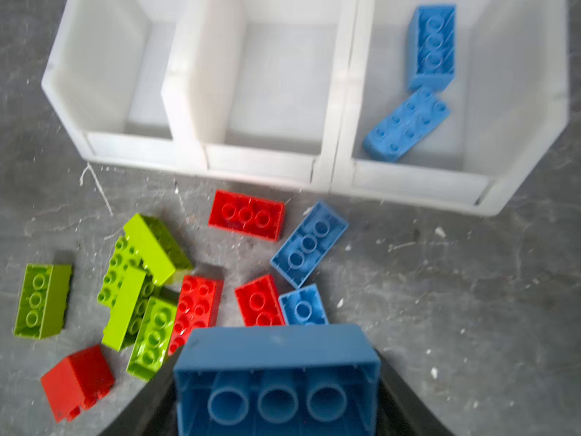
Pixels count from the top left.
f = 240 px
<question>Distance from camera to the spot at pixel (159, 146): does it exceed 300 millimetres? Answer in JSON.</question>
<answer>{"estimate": false}</answer>
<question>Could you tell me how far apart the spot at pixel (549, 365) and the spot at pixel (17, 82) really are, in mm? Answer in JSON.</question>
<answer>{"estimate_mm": 615}</answer>
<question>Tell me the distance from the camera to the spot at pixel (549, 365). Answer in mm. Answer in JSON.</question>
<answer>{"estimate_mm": 193}</answer>
